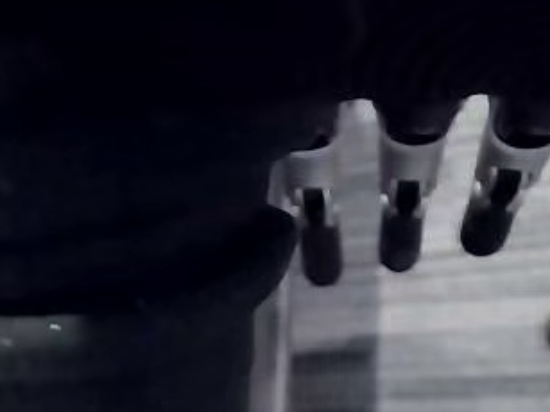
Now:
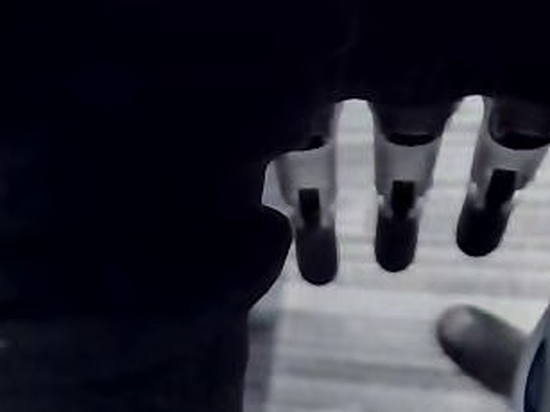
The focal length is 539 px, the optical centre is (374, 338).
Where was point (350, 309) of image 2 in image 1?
[450, 324]
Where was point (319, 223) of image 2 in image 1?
on the gripper
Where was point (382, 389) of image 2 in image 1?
[496, 402]
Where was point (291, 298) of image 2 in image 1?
[387, 321]
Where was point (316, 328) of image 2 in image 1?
[417, 348]
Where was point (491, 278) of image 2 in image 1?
out of view
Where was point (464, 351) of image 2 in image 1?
out of view
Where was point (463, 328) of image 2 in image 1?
out of view
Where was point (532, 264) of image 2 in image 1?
out of view
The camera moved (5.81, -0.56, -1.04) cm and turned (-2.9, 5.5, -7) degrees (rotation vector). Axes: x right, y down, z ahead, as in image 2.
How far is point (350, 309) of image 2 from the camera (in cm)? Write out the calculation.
Match in image 1: (450, 324)
Lens distortion: small
Corrected for the turn = (450, 324) rotated by (2.9, -5.5, 7) degrees = (401, 303)
Disparity in x = 401 - 350 = 51 px
Pixels from centre = 401 - 374 = 27 px
Depth = (focal length * move right - pixels from centre * move ahead) / disparity = (539 * 5.81 - 27 * (-1.04)) / 51 = (3131.59 - (-28.08)) / 51 = 3159.67 / 51 = 62.0 cm
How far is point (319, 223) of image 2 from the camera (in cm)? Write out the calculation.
Match in image 1: it moves with the camera, so can't triangulate
Depth ≈ 17.9 cm
